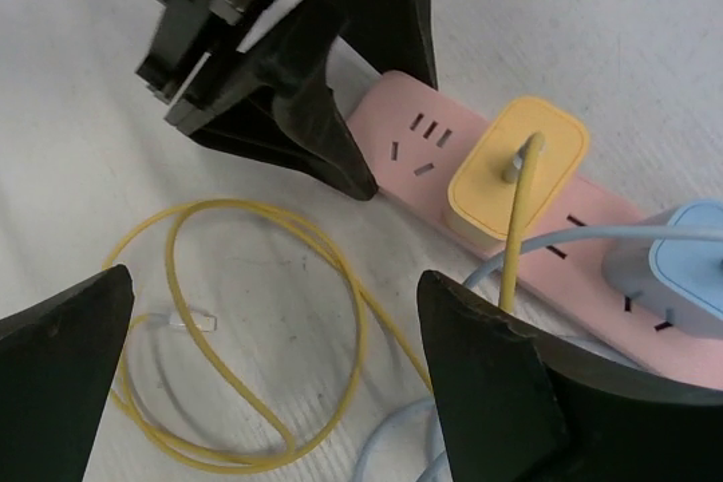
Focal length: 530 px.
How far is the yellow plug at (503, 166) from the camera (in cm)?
15.5
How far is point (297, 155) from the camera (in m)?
0.20
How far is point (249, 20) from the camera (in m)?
0.15
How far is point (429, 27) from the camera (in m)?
0.19
